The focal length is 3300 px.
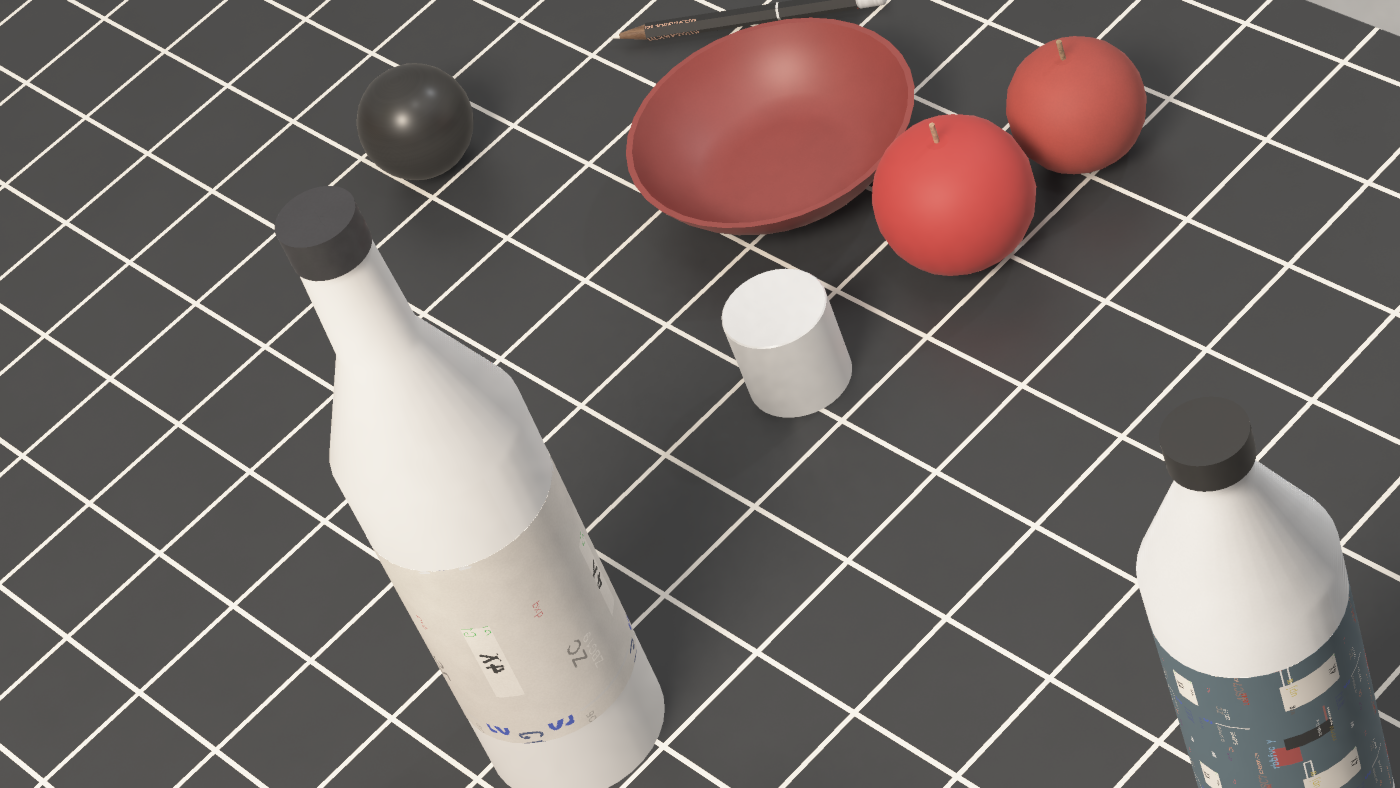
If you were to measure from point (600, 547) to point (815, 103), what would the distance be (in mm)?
269

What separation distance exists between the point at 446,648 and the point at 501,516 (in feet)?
0.26

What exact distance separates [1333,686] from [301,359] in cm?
59.7

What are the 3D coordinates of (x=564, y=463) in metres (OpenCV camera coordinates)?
(-0.060, 0.031, 1.462)

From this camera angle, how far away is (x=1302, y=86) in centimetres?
149.1

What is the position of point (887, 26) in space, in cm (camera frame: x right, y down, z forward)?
(9.1, -17.8, 159.9)

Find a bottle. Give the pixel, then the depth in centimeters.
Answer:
(1255, 617), 109.9 centimeters

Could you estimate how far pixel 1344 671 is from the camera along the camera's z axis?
3.728 ft

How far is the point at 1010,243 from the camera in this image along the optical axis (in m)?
1.44

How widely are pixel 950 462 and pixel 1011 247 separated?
109mm

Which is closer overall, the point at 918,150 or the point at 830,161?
the point at 918,150

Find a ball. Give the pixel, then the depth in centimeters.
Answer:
(415, 121), 157.8 centimeters

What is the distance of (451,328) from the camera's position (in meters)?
1.54

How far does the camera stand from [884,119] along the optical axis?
5.034ft

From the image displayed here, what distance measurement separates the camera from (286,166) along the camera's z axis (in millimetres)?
1657

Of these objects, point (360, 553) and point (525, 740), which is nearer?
point (525, 740)

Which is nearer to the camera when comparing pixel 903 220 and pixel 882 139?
pixel 903 220

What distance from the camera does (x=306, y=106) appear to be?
1.69m

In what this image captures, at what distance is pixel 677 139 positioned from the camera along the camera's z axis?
156.2 cm
